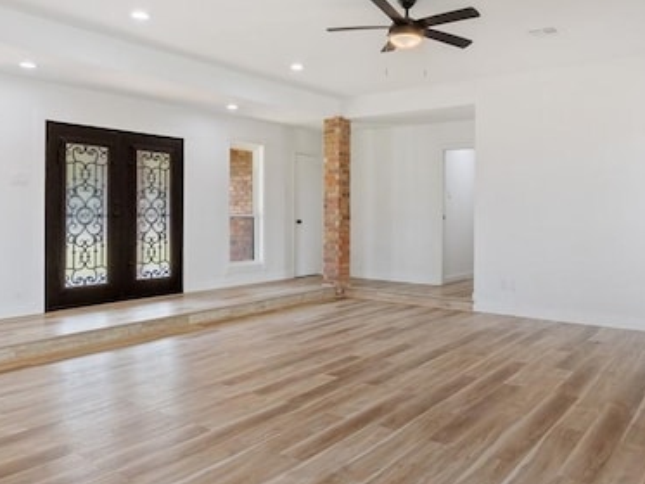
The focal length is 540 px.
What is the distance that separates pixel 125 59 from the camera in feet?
17.4

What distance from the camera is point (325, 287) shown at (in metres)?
7.87

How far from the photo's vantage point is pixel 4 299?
586 cm

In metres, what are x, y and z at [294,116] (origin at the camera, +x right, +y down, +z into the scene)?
(-0.39, -1.83, 7.82)

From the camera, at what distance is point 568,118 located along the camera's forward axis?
5903 mm

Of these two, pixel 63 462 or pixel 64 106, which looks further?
pixel 64 106

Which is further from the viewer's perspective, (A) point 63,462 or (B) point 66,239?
(B) point 66,239

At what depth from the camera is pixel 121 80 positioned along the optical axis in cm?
571

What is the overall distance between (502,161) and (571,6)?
249 centimetres

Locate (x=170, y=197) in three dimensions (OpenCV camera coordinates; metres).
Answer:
(-2.01, -0.61, 7.34)

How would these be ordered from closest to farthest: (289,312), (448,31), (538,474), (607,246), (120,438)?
(538,474) → (120,438) → (448,31) → (607,246) → (289,312)

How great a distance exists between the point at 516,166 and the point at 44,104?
5.39m

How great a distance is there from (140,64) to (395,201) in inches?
177

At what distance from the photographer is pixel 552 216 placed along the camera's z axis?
240 inches

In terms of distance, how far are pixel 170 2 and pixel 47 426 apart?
10.1 feet

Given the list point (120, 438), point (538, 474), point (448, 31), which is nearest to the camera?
point (538, 474)

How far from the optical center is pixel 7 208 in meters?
5.83

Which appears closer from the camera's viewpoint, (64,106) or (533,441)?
(533,441)

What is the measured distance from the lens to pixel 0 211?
5.78 m

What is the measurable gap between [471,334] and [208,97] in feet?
13.3

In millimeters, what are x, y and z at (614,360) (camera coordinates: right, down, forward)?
(2441, 978, 4509)

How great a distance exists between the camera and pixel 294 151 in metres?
9.05

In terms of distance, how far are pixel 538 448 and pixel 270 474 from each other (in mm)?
1403
